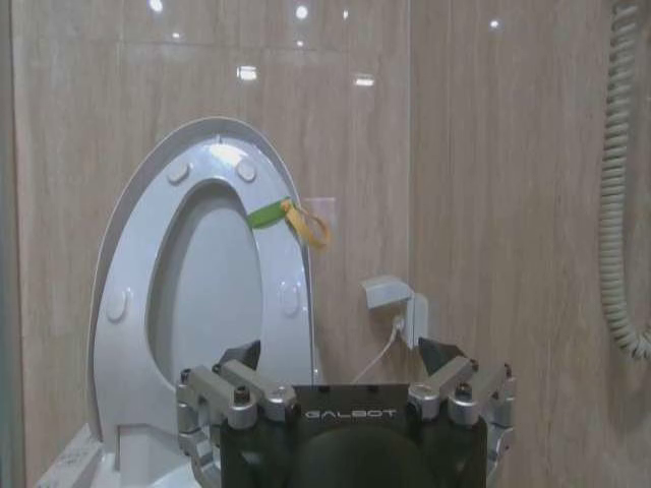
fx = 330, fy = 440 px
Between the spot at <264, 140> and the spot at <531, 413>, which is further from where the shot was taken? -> spot at <264, 140>
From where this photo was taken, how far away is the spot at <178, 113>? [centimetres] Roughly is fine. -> 89
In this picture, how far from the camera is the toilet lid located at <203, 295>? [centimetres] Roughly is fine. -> 63
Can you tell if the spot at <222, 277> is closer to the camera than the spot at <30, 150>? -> yep
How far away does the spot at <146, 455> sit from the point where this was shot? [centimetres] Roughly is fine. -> 59
